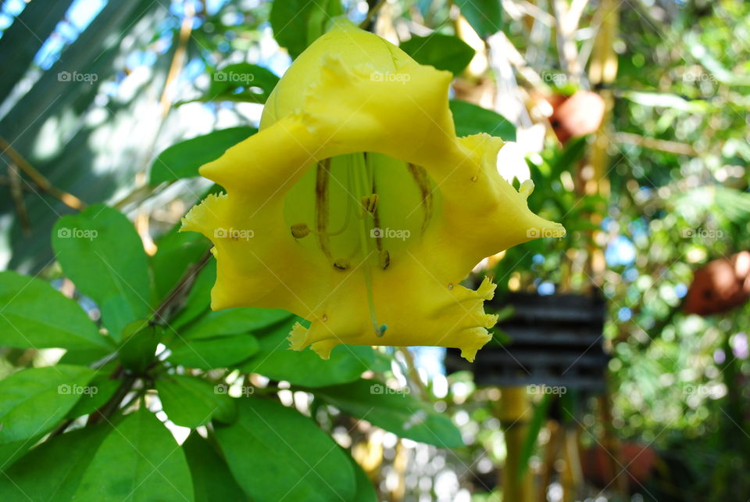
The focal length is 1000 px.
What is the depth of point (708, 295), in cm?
201.0
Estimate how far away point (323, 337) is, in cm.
105.3
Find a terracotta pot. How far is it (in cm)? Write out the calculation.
Position in the image: (630, 460)
Opposite edges: (582, 467), (655, 460)
Size in pixels = √((655 − 582)² + (467 − 460)²) = 73 px
Actual size ≈ 17.1 cm
Distance = focal length × actual size / size in pixels = 1000 × 17.1 / 73 = 234.2 cm
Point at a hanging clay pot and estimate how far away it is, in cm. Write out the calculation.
Position in the image: (576, 114)
Opposite edges: (551, 124), (603, 102)
Size in pixels = √((603 − 551)² + (124 − 102)²) = 56 px
Actual size ≈ 10.3 cm
Distance = focal length × actual size / size in pixels = 1000 × 10.3 / 56 = 183.9 cm
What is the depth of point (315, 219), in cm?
110.4
